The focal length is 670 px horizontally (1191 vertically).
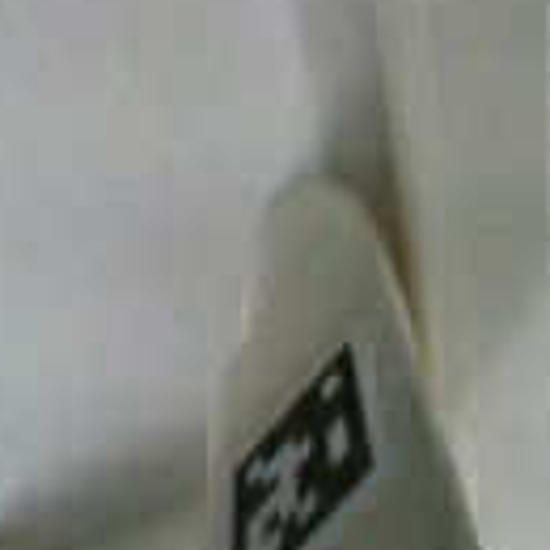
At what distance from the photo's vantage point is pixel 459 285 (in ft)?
0.385

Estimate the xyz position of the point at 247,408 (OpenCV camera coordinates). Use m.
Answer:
(-0.004, 0.012, 0.104)

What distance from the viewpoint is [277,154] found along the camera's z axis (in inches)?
5.43

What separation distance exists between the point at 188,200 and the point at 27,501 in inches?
2.11

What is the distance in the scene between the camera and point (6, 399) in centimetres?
14.7

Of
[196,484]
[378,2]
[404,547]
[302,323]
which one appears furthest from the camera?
[196,484]

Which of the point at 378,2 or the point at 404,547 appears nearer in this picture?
the point at 404,547

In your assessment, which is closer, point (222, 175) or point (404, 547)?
point (404, 547)

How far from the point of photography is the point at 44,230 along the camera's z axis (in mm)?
140

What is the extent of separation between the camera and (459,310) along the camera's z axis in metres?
0.118

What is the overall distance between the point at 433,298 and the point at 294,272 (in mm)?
25

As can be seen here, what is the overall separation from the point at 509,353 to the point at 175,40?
72mm

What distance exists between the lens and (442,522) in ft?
0.216

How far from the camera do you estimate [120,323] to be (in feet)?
0.473

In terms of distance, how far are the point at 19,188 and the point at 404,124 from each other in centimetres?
7.7

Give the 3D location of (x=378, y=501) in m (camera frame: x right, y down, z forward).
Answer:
(0.011, 0.014, 0.072)

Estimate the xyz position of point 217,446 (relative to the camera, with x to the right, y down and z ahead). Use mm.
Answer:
(-9, 15, 104)

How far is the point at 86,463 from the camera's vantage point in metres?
0.150

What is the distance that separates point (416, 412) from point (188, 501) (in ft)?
0.277

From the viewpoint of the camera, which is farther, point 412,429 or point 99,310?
point 99,310

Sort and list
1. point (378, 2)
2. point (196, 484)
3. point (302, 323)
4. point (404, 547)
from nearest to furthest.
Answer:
1. point (404, 547)
2. point (302, 323)
3. point (378, 2)
4. point (196, 484)

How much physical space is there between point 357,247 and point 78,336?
6.5 cm

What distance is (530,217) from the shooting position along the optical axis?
4.53 inches
